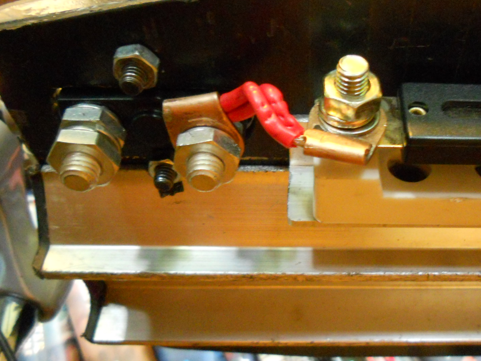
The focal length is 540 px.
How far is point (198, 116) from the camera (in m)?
0.149
